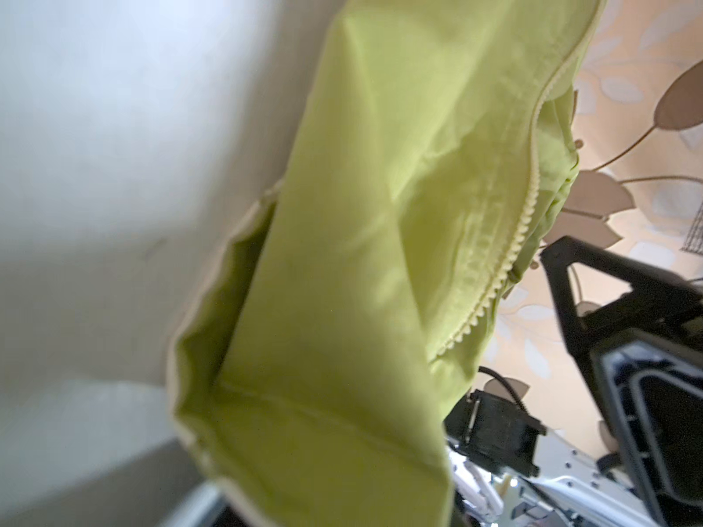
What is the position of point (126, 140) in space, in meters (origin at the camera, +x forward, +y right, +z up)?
(0.034, -0.027, 0.014)

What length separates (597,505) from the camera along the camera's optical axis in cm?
35.4

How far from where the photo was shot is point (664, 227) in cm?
54.5

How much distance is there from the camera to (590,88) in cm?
56.3

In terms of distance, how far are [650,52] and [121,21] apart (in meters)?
0.793

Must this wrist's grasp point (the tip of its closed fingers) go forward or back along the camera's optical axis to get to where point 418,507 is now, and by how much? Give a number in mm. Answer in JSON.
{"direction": "back", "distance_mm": 39}

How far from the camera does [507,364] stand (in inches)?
27.52

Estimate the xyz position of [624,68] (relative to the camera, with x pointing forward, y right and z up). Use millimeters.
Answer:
(540, 485, 326)

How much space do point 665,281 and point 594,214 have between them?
1.795 feet

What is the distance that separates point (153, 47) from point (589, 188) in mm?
743

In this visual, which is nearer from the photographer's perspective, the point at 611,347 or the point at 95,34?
the point at 95,34

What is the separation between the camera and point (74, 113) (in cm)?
3.0

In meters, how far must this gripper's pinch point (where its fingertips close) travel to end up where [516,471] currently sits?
0.381

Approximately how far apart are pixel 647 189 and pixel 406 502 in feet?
2.422

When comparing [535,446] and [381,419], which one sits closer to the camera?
[381,419]

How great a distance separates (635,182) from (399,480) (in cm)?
73.4

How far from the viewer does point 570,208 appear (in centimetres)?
60.3

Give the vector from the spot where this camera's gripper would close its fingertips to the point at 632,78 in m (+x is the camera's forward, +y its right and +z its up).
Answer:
(0.442, 0.501, 0.357)

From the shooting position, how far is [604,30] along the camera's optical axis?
543mm

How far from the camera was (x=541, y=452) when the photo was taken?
0.371 m

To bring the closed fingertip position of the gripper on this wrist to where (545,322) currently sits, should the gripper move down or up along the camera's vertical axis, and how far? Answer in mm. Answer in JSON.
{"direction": "down", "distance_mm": 68}

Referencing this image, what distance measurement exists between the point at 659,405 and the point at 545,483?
340 millimetres

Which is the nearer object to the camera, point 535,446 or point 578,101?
point 535,446

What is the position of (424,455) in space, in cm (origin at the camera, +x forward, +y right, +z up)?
(6.0, 1.5, -3.7)

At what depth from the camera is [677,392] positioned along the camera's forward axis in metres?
0.110

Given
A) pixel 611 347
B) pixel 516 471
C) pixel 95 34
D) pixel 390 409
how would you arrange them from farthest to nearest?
1. pixel 516 471
2. pixel 611 347
3. pixel 390 409
4. pixel 95 34

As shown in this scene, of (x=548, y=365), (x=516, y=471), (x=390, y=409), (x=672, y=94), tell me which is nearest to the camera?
(x=390, y=409)
